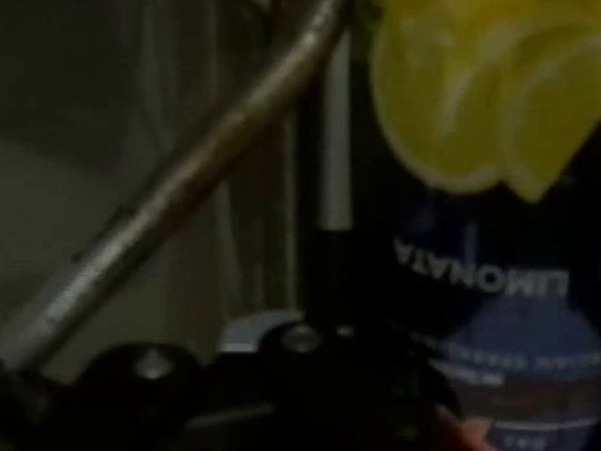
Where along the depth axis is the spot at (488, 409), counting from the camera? About 13.4 cm
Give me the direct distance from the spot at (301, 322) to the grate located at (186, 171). About 2.6 cm
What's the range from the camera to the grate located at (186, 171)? About 12.9 cm
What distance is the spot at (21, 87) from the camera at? About 16.4 cm
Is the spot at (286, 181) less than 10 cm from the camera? No
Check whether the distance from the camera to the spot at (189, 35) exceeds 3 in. Yes
